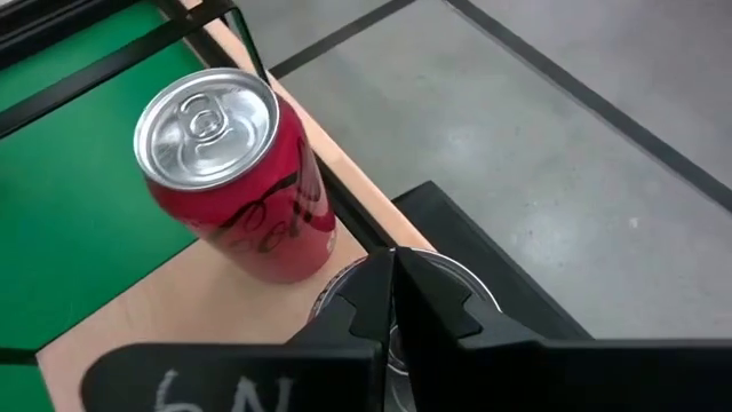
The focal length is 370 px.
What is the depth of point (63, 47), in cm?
40.6
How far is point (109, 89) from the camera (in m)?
0.373
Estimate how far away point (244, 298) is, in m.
0.230
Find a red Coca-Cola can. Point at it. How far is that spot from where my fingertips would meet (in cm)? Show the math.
Where the fingertips would meet: pixel (400, 267), depth ≈ 10.9 cm
Red Coca-Cola can: pixel (222, 148), depth ≈ 13.0 cm
Ahead = object depth − fingertip depth = 13.0 − 10.9 = 2.1 cm
Right of the fingertips ≈ -6.0 cm
Down from the fingertips ≈ -3.8 cm
Straight-line distance = √(ahead² + right² + down²) = √(2.1² + (-6.0)² + (-3.8)²) = 7.4 cm
